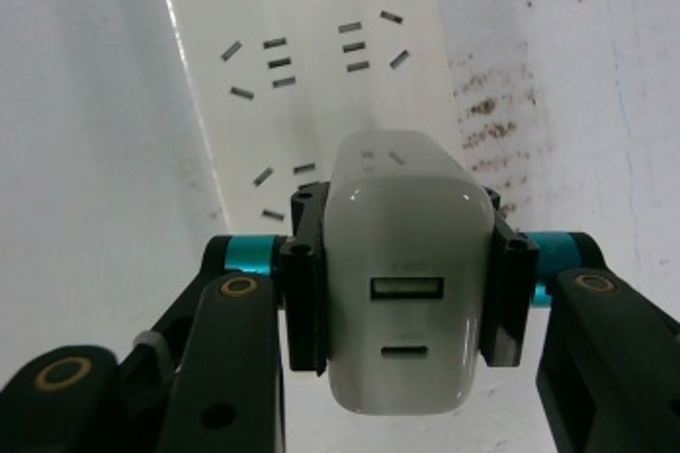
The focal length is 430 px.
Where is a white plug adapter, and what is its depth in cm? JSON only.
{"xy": [409, 215], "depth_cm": 8.0}
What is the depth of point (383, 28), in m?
0.139
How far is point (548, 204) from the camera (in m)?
0.184
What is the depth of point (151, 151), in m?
0.167
